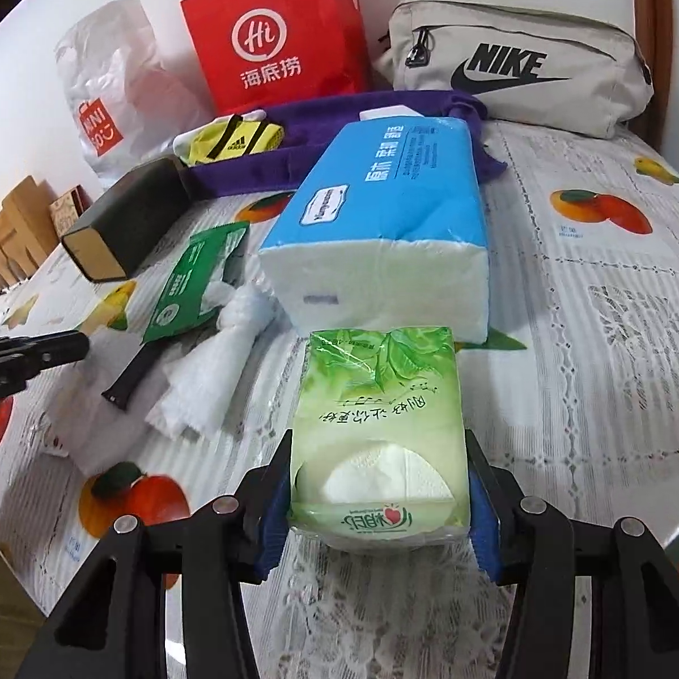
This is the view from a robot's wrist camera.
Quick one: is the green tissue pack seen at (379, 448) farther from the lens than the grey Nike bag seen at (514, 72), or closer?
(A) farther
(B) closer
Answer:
B
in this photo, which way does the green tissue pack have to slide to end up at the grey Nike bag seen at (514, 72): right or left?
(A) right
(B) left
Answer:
A
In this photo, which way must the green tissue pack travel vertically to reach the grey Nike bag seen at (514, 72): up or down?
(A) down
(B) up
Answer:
B
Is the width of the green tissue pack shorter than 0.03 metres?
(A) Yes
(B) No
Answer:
B
